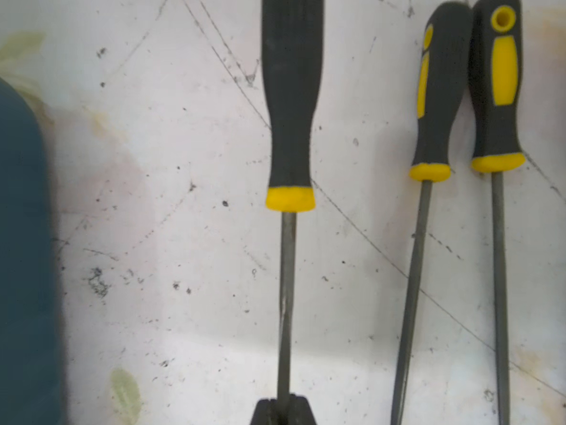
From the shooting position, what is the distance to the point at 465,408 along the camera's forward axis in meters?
0.13

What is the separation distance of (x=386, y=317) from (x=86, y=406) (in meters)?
0.15

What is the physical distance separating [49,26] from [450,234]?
204 millimetres

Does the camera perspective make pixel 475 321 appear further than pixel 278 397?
Yes

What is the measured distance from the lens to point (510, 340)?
0.13m

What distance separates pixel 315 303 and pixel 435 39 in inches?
4.25

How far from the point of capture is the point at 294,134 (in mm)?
77

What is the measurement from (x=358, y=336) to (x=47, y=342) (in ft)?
0.45

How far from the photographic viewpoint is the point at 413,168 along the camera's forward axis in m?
0.13

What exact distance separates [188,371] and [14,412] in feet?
0.21

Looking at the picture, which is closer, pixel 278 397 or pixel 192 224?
pixel 278 397

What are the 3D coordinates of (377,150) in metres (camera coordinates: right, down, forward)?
(0.040, -0.025, 0.141)

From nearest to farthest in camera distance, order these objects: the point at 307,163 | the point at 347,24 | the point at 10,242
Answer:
the point at 307,163, the point at 10,242, the point at 347,24

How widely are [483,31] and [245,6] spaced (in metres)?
0.10

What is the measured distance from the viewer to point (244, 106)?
0.15m

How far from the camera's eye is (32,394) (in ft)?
0.41

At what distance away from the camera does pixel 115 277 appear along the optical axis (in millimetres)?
149

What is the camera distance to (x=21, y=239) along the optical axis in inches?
4.96

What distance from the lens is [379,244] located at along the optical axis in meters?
0.14

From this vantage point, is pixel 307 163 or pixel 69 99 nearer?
pixel 307 163

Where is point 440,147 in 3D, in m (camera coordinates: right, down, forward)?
(0.060, -0.023, 0.124)

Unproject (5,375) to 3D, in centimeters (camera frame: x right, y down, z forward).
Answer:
(-10.0, 5.5, 11.1)

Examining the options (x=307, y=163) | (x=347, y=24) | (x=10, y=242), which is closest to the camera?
(x=307, y=163)
